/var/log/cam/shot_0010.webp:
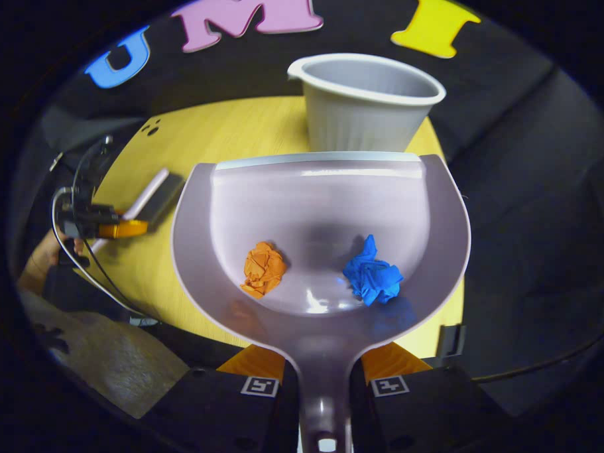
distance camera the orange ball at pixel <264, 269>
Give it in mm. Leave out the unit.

154

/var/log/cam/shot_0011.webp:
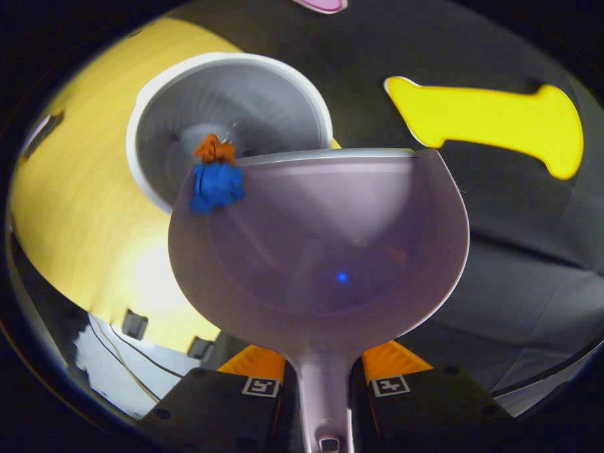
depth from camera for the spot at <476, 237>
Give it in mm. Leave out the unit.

398

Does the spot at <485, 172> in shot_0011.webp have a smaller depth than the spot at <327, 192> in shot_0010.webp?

No

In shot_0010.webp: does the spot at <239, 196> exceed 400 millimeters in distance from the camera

No

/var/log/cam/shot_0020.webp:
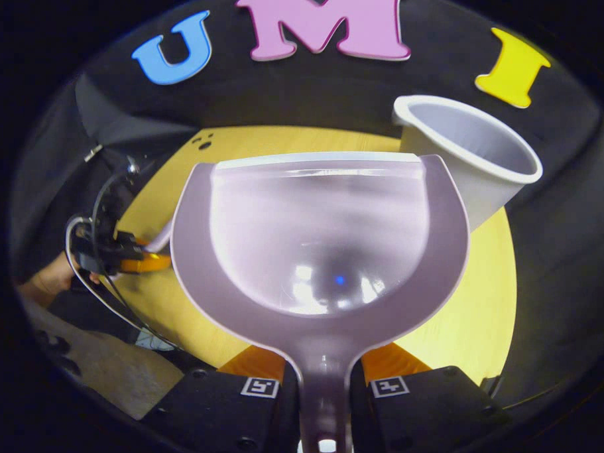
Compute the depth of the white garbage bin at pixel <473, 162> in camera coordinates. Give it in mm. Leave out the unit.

156

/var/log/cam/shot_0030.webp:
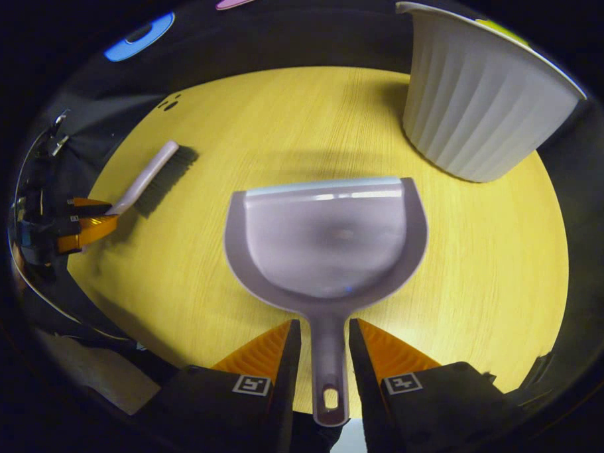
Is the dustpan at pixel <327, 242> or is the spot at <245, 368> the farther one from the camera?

dustpan at pixel <327, 242>

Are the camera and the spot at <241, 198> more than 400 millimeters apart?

No

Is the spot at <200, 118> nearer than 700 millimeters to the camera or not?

Yes

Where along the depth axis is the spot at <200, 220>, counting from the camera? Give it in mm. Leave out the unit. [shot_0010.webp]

161

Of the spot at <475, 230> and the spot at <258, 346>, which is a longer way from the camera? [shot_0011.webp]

spot at <475, 230>

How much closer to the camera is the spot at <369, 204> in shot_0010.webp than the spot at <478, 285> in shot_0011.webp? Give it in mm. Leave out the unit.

246

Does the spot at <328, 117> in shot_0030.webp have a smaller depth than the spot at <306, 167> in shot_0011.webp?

No

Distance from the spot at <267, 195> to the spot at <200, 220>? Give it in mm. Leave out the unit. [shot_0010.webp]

61

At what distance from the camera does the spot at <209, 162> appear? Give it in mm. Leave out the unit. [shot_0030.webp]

249

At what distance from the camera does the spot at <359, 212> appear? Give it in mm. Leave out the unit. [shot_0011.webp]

162

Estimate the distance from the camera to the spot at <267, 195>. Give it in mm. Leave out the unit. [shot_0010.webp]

171

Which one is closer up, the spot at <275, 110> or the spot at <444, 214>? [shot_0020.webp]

spot at <444, 214>

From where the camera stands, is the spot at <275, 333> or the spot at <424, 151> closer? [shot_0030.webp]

spot at <275, 333>

